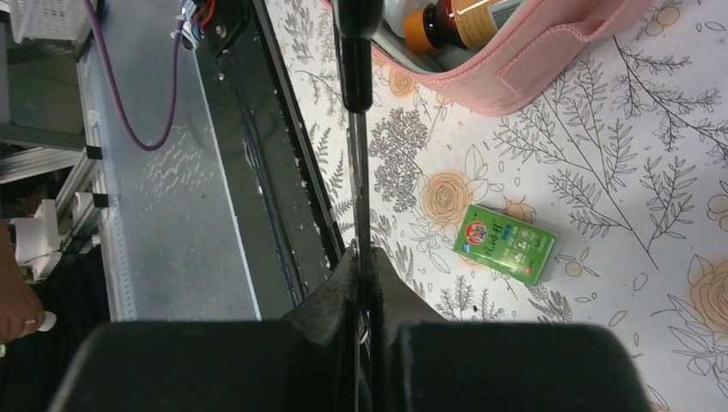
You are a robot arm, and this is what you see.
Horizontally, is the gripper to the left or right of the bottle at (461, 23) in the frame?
left
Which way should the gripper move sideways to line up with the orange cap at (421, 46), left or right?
right
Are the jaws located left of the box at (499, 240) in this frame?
yes
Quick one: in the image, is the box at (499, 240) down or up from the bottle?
down
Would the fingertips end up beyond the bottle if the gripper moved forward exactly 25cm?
yes
